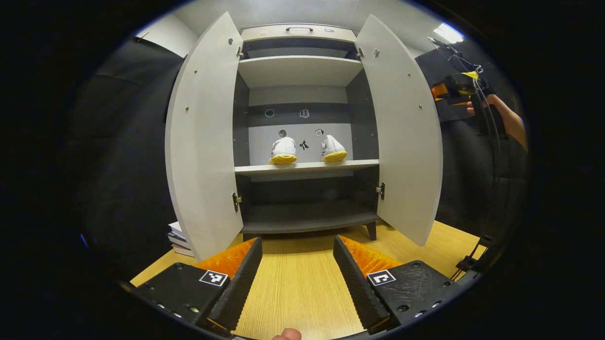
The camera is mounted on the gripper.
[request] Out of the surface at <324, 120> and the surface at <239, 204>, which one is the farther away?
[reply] surface at <324, 120>
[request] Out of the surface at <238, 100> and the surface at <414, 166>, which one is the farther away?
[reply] surface at <238, 100>
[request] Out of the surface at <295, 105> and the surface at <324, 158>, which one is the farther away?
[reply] surface at <295, 105>
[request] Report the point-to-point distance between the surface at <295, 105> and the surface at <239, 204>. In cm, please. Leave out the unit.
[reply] 51.1
